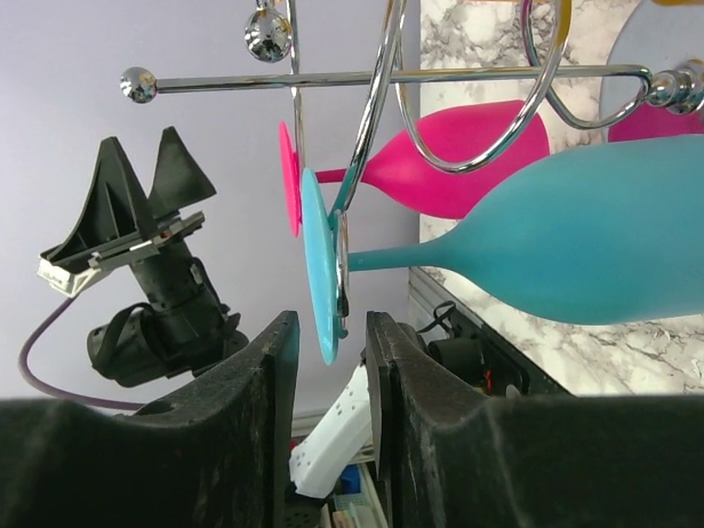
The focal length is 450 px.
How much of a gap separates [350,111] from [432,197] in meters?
0.486

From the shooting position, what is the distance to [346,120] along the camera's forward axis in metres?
0.737

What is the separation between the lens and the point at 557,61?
0.174 metres

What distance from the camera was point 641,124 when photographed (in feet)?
0.930

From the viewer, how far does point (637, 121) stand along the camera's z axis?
28.6cm

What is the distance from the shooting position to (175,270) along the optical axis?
42.6 cm

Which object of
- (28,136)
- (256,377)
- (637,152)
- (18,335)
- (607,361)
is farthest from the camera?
(18,335)

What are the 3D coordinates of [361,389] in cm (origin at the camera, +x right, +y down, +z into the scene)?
(1.2, 15.1, 54.4)

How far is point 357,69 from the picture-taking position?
0.717 metres

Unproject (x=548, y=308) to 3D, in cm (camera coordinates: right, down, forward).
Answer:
(7.6, 1.7, 17.3)

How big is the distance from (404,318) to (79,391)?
1.958ft

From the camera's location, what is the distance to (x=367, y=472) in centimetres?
251.1

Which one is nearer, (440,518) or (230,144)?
(440,518)

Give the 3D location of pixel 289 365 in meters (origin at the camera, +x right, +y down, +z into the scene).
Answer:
(-0.017, 0.028, 0.124)

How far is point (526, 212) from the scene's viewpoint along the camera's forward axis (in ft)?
0.542

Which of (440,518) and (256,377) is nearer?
(440,518)

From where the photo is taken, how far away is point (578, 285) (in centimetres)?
16.3

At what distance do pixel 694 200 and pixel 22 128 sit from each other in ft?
2.616

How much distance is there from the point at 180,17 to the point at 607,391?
2.338 ft

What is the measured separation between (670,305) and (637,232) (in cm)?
3.9

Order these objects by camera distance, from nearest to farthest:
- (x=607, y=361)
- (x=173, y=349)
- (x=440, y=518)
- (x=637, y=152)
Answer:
(x=440, y=518) < (x=637, y=152) < (x=607, y=361) < (x=173, y=349)

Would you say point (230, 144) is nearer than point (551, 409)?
No

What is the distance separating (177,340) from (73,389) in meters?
0.479
